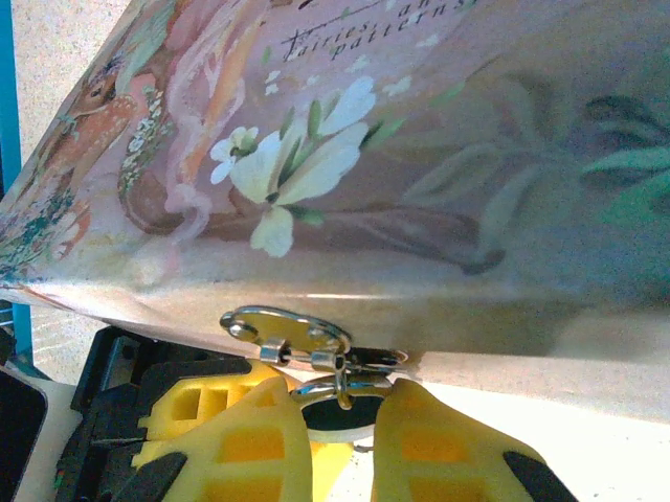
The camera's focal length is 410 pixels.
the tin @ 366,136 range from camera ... 6.5 cm
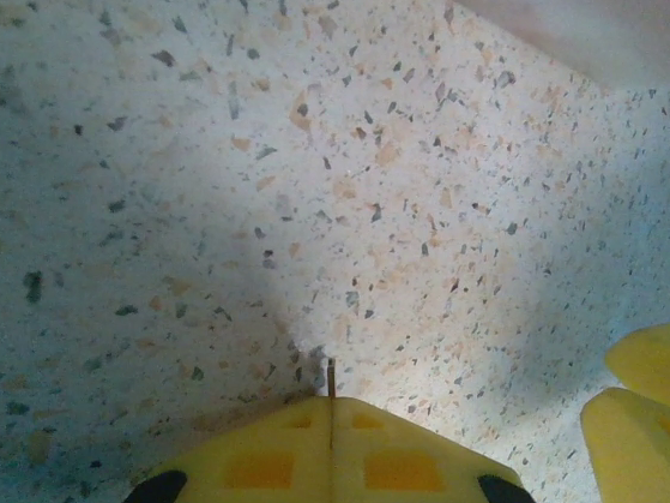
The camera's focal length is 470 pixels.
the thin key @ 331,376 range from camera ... 9.3 cm
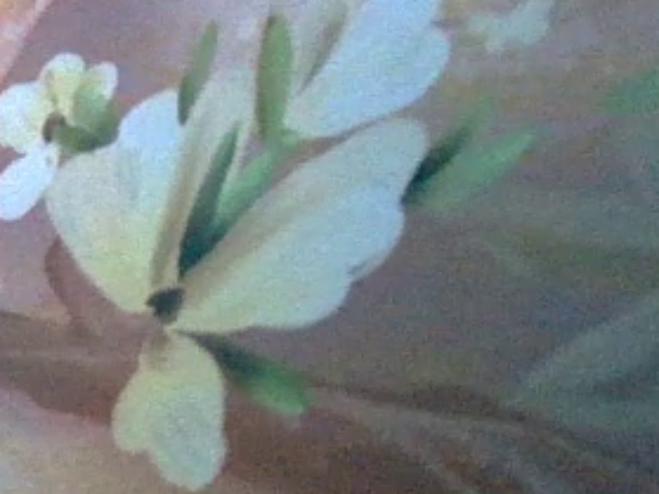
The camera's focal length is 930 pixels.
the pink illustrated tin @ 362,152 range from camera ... 7.1 cm
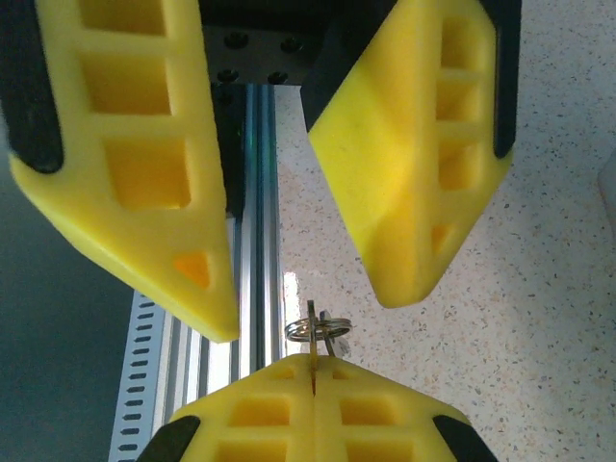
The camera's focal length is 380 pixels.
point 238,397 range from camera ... 7.0 cm
